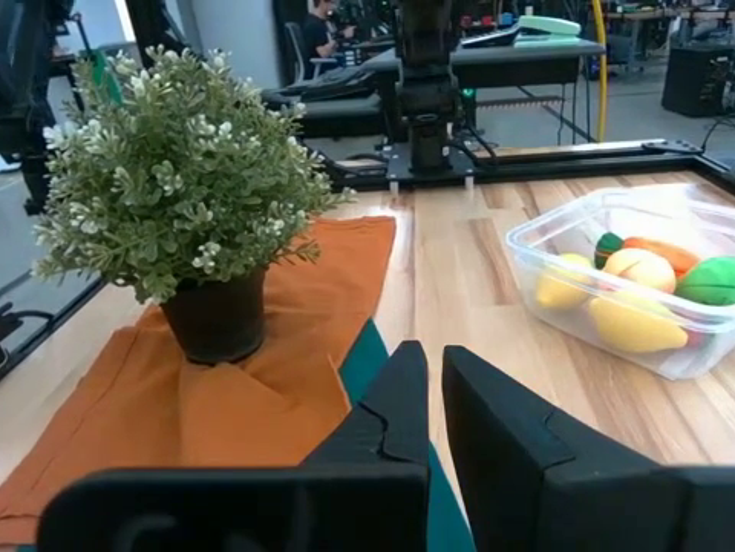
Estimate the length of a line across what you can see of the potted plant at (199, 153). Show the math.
Actual span ≈ 14.0 cm
Edges: (127, 285), (240, 81)
Apparent span = √((240 − 127)² + (285 − 81)²) = 233 px
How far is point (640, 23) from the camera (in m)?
4.791
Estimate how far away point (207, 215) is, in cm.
26.6
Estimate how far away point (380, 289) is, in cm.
46.9
